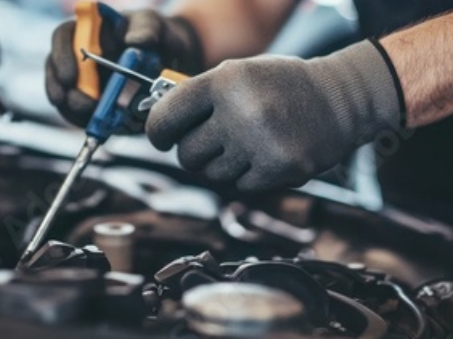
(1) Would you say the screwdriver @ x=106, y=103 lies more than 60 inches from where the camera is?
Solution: No
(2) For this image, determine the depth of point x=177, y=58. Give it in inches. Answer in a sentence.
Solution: Its depth is about 45.5 inches.
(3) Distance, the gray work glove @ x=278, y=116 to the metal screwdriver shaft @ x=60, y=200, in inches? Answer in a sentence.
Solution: I get 7.4 inches.
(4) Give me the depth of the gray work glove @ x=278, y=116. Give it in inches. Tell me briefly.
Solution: Depth: 35.1 inches.
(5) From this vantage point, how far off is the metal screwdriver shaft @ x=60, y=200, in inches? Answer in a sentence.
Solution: It's 38.1 inches away.
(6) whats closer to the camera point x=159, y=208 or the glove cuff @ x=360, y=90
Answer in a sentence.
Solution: The glove cuff @ x=360, y=90 is nearer.
